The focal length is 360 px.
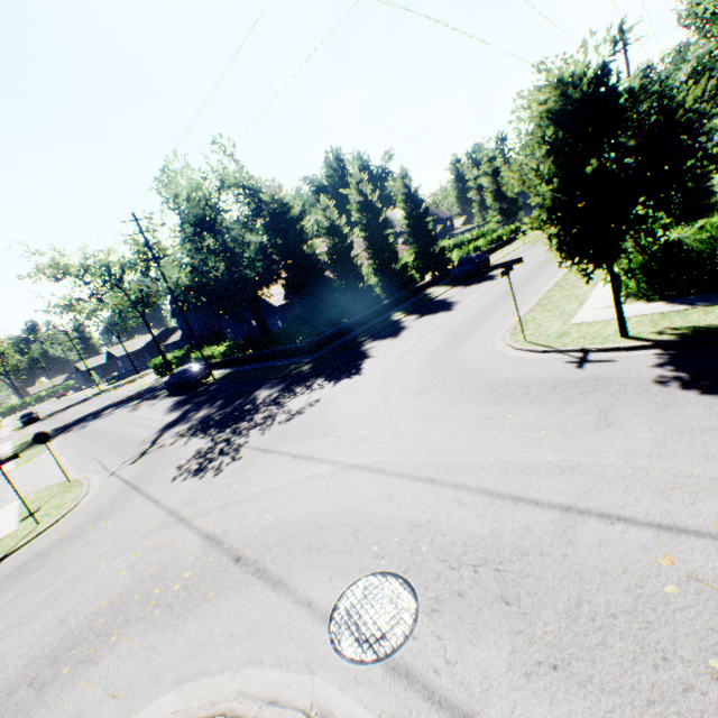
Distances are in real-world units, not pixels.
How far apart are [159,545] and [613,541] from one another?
8089 millimetres

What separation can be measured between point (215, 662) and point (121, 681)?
1.42 m

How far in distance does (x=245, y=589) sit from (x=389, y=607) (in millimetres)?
2443

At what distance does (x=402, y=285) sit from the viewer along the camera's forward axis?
30.3m

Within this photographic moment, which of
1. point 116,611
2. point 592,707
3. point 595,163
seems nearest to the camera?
point 592,707

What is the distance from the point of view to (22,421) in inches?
1886

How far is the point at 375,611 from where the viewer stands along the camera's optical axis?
434 centimetres

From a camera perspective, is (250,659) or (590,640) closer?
(590,640)

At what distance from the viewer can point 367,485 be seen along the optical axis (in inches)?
271

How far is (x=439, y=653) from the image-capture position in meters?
3.68

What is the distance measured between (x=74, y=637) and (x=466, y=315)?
16370 mm

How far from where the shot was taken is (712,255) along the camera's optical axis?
9086mm

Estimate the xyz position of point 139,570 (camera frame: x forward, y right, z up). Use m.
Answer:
(6.96, -4.25, -4.10)

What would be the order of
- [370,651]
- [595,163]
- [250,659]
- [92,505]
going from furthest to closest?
1. [92,505]
2. [595,163]
3. [250,659]
4. [370,651]

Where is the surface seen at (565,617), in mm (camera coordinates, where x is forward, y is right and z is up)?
(3557, 2051, -2562)

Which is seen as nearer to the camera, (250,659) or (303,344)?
(250,659)

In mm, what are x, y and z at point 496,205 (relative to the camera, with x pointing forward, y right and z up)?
(69750, 26701, 29753)

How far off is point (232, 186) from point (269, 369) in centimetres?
1349

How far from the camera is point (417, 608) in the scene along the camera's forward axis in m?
4.20

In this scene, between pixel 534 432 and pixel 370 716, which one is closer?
pixel 370 716

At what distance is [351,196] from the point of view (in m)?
29.4

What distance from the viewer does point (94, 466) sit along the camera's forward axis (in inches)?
616

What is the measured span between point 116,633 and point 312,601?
3400mm
